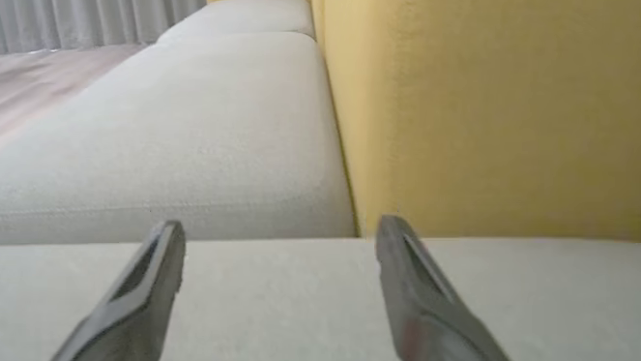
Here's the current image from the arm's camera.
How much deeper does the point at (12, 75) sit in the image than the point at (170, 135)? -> 2.206 m
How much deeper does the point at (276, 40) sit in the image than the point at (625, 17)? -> 0.939 m
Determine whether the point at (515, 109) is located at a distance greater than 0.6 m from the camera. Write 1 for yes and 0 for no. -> 0
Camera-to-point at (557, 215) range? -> 0.504 m
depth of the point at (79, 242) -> 0.544 m
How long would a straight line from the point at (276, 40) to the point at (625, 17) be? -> 1.047 m
